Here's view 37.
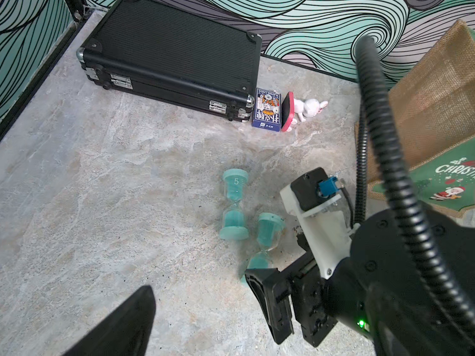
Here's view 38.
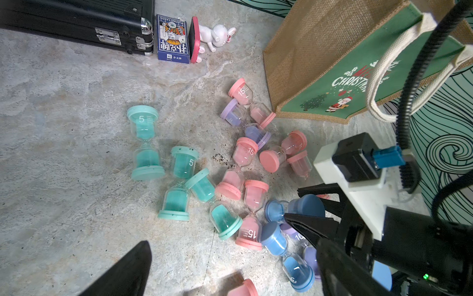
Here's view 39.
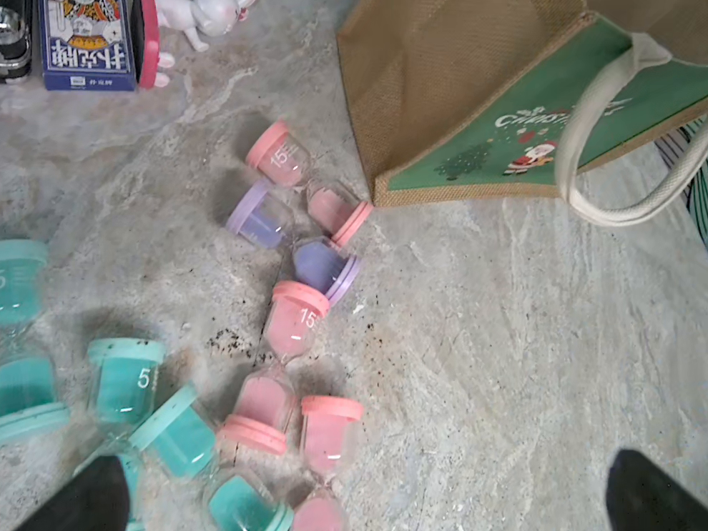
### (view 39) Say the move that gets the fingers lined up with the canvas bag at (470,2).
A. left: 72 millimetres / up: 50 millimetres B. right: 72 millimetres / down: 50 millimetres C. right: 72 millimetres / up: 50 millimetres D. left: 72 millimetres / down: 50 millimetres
C

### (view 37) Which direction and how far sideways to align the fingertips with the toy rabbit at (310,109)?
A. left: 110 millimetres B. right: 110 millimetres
B

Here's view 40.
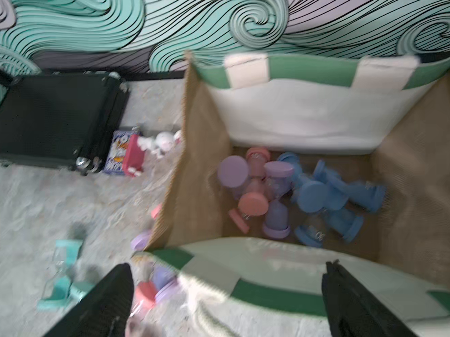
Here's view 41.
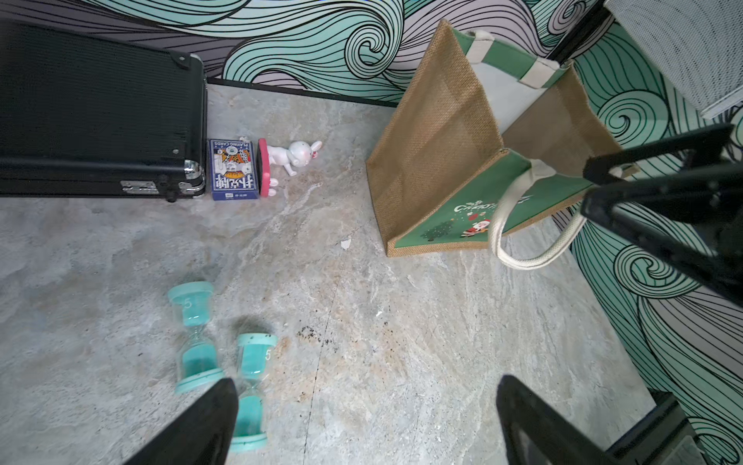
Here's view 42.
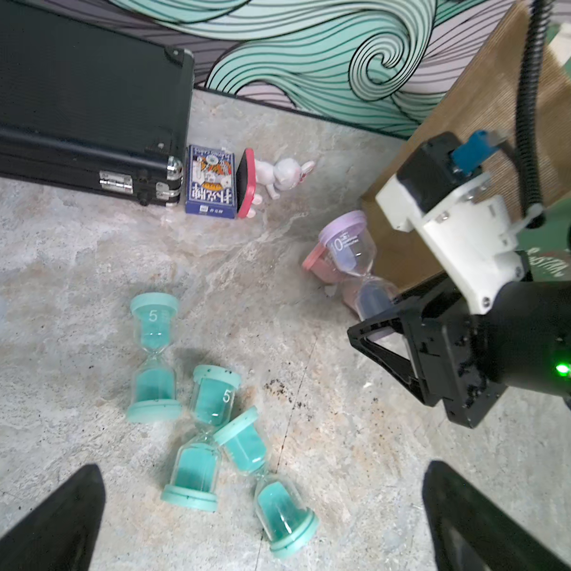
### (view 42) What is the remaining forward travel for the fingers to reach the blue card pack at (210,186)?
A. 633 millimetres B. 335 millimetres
B

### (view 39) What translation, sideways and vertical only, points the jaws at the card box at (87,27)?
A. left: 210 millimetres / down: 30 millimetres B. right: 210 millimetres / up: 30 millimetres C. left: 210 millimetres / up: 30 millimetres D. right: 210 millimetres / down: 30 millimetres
C

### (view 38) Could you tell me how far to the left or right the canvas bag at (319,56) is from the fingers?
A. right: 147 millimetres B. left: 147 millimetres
A

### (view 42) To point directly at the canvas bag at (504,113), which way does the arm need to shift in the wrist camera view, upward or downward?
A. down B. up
B

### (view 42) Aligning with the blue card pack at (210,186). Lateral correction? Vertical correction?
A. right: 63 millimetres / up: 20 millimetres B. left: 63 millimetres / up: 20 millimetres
B

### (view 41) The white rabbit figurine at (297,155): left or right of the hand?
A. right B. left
B

